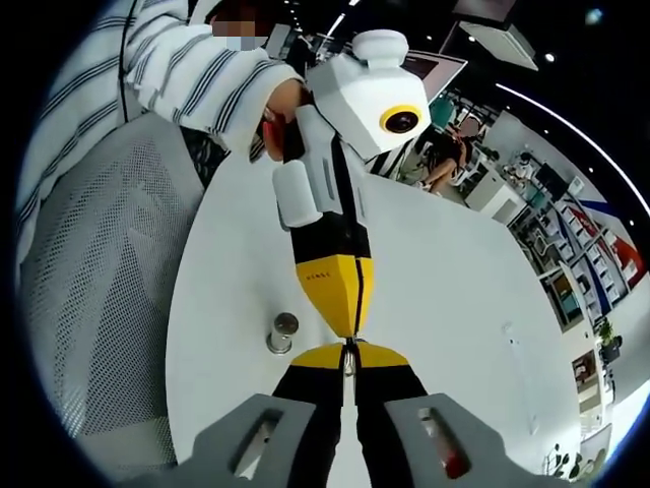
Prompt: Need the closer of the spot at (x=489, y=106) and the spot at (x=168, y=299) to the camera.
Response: the spot at (x=168, y=299)

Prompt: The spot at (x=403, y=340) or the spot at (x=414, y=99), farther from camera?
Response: the spot at (x=403, y=340)

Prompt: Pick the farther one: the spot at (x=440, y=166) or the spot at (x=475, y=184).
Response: the spot at (x=475, y=184)

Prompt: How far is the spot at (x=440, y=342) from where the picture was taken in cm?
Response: 27.4 centimeters

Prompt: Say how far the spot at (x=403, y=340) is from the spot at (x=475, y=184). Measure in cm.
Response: 357.8 centimeters

